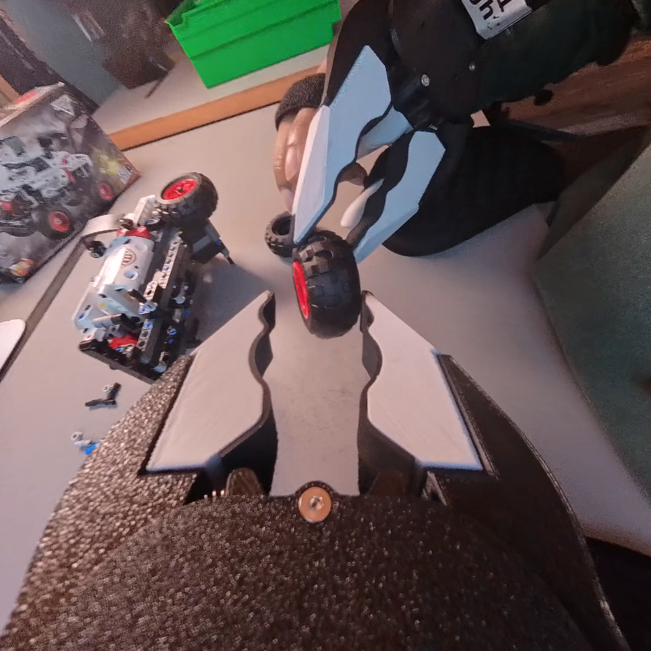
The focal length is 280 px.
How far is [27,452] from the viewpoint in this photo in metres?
0.261

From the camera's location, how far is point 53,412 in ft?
0.915

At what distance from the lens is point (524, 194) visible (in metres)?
0.252

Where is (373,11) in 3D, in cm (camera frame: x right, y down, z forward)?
(2.3, -15.3, 13.8)

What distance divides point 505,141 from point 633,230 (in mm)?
198

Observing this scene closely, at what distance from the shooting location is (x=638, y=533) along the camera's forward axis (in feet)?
0.465

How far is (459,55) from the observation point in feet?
0.525

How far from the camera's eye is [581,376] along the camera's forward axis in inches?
7.01

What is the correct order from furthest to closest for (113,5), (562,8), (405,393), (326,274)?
1. (113,5)
2. (562,8)
3. (326,274)
4. (405,393)

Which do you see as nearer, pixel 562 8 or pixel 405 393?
pixel 405 393

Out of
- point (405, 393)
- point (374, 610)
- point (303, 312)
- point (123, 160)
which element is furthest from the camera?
point (123, 160)

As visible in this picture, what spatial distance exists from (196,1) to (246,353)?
0.884 meters

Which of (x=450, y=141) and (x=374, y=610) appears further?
(x=450, y=141)

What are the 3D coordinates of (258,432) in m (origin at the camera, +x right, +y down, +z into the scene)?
(-0.017, 0.027, 0.070)

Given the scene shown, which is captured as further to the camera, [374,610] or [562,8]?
[562,8]

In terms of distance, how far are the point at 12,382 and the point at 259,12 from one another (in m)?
0.666

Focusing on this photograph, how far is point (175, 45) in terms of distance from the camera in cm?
84.8

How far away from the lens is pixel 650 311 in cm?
13.9

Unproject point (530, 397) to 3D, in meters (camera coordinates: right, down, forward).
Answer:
(0.132, 0.047, 0.184)

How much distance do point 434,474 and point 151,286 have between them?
0.230m

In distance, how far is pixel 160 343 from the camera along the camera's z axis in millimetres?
209

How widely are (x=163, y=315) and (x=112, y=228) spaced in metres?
0.100

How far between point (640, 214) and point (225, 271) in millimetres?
327
